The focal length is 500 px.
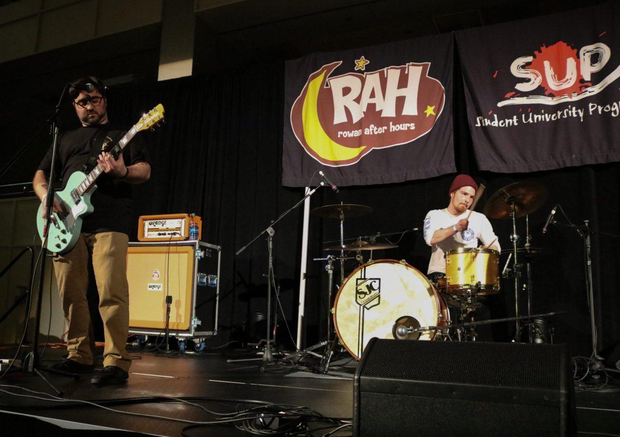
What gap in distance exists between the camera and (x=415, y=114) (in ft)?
16.4

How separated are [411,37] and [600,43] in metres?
2.28

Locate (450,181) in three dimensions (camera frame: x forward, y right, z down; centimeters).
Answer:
(489, 138, -36)

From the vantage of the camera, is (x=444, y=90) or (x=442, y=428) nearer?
(x=442, y=428)

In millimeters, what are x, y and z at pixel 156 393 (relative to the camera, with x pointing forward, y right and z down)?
(2260, -695, 796)

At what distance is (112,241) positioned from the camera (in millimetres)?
2711

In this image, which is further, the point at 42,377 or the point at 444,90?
the point at 444,90

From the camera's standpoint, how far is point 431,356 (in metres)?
1.37

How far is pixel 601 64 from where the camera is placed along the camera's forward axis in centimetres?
436

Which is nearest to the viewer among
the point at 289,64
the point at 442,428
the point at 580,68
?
the point at 442,428

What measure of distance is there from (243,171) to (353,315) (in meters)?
2.68

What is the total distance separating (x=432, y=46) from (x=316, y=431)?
173 inches

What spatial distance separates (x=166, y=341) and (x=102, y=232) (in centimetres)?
243

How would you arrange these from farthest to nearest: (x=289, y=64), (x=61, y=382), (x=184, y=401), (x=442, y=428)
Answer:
(x=289, y=64) → (x=61, y=382) → (x=184, y=401) → (x=442, y=428)

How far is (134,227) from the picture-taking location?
21.2ft

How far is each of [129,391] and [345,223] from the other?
3.32 meters

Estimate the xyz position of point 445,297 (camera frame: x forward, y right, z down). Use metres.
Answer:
(3.91, 1.06, 0.62)

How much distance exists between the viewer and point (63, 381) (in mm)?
2545

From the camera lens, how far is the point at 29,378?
265 cm

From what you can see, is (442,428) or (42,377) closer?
(442,428)

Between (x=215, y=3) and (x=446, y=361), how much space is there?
17.3ft

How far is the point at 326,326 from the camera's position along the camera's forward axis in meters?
5.11

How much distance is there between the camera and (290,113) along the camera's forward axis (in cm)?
563
